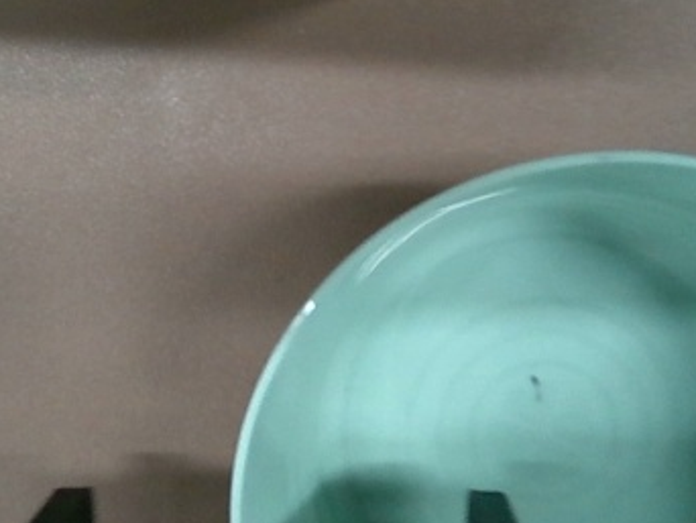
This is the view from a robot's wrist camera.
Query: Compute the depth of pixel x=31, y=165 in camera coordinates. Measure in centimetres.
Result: 16.1 centimetres.
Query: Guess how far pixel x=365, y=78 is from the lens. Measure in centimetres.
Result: 15.9 centimetres.
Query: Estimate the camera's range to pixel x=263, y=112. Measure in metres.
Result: 0.160 metres.
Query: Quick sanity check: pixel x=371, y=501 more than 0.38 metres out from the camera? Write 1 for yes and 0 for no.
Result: 0
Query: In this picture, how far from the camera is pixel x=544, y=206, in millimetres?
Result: 157 millimetres.
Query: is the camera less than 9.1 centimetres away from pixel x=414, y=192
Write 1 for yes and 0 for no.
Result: 0
